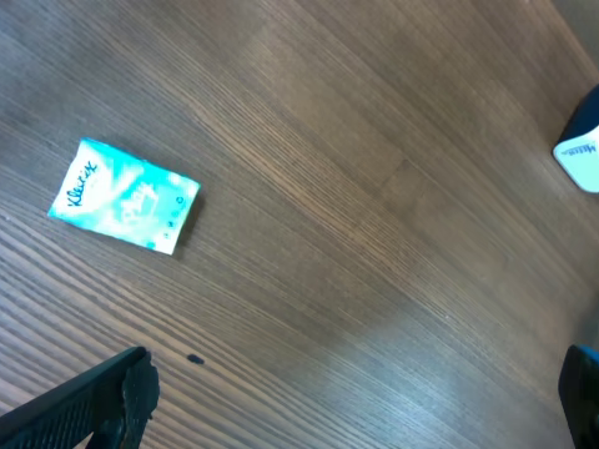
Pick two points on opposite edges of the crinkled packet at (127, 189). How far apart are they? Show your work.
True size ≈ 5.1 cm
Edges: (109, 235), (140, 160)
Size in the image = √((140 − 109)² + (235 − 160)²) = 81 px
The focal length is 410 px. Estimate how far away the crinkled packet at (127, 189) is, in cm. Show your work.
Depth = focal length × true size / size in the image = 410 × 5.1 / 81 = 25.8 cm
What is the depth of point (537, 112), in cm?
45.7
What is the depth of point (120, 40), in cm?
27.8
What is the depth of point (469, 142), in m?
0.414
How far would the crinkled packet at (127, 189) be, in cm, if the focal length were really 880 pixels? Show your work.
Depth = focal length × true size / size in the image = 880 × 5.1 / 81 = 55.4 cm
